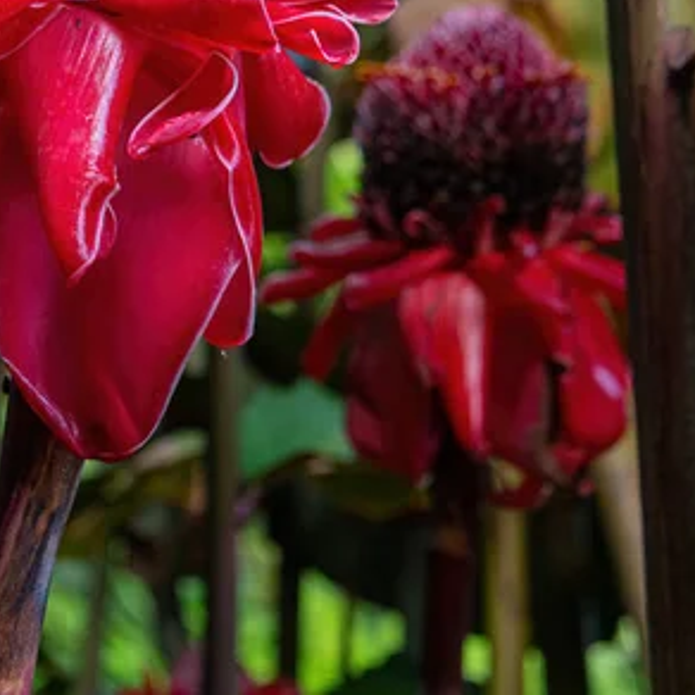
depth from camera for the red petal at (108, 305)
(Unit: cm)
51
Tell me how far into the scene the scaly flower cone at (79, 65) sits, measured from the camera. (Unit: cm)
52
